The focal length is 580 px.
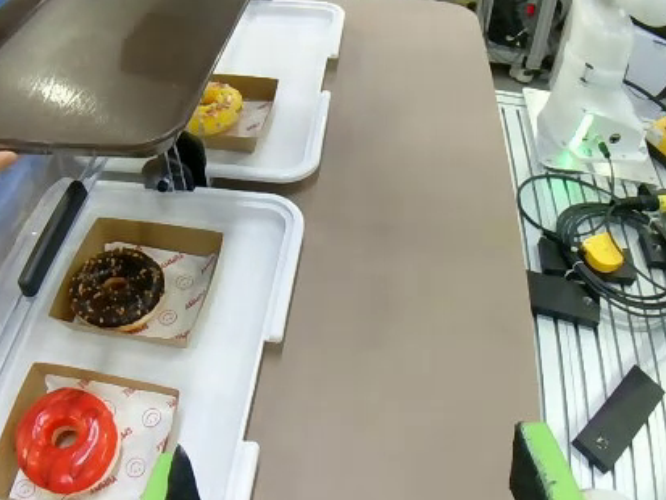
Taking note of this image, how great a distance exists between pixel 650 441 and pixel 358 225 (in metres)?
0.456

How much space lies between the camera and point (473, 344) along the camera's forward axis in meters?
0.546

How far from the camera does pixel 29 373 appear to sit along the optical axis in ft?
1.498

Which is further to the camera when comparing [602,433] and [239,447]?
[602,433]

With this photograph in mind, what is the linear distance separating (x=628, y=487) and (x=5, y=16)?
86.1 centimetres

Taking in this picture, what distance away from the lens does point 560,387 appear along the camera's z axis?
687mm

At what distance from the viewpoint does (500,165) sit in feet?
2.369

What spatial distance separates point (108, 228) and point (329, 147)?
0.290 meters

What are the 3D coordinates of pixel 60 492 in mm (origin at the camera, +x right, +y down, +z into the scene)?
(-212, 189, 394)

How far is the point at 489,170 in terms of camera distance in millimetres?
712

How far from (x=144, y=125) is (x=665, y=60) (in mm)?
2225

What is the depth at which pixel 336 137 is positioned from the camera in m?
0.735

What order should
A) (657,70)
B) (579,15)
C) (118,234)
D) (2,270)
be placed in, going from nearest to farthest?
(2,270)
(118,234)
(579,15)
(657,70)

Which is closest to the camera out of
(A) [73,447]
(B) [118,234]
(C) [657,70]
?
(A) [73,447]

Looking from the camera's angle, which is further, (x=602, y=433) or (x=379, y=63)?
(x=379, y=63)

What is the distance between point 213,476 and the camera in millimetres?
438

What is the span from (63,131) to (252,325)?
24.6 centimetres

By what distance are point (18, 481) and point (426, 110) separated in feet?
2.183

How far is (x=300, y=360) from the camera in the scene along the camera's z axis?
20.66 inches

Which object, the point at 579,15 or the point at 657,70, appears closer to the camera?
the point at 579,15

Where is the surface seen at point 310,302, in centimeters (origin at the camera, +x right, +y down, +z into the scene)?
(-2.2, 5.1, 56.8)

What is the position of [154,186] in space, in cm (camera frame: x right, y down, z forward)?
(-19.3, -7.0, 61.2)

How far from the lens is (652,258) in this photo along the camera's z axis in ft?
2.679
